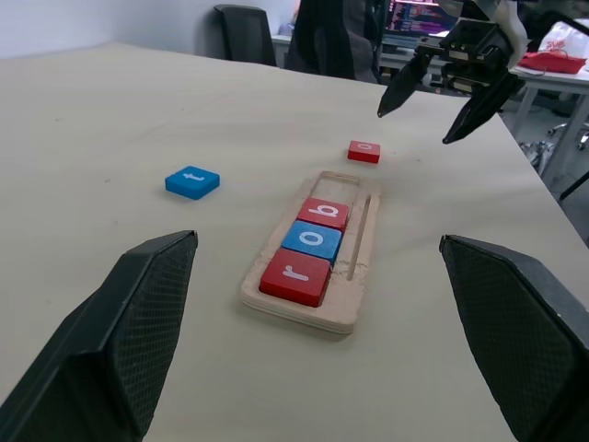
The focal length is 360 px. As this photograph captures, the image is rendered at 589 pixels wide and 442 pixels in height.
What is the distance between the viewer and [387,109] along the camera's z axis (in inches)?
14.33

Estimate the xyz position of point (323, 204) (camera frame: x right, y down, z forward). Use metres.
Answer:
(0.022, -0.014, 0.278)

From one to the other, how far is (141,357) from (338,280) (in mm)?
158

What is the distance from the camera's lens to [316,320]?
18.9 cm

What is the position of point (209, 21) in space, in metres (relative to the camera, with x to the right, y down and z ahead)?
(-0.248, -0.588, 1.045)

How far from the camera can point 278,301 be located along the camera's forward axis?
197mm

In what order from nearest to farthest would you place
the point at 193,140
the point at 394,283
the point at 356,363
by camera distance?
the point at 356,363 → the point at 394,283 → the point at 193,140

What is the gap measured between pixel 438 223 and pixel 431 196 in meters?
0.05

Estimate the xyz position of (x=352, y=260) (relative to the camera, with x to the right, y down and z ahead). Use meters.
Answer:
(0.038, 0.024, 0.235)

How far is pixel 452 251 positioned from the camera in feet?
0.33

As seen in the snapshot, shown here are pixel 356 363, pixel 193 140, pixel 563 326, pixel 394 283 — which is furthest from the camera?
pixel 193 140

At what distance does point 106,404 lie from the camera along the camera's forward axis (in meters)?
0.06

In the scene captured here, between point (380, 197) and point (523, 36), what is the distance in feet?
0.55

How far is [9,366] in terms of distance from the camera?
0.15m

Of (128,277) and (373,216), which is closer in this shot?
(128,277)

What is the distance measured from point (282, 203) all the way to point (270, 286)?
114 millimetres

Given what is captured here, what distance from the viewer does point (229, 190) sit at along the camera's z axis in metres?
0.31

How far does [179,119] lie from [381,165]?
0.25 metres

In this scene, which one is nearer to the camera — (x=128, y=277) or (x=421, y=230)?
(x=128, y=277)

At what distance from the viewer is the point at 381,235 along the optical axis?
27.6 centimetres

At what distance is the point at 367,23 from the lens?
3.103 ft

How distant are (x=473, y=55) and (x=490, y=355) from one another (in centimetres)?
27.8

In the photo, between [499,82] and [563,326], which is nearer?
[563,326]
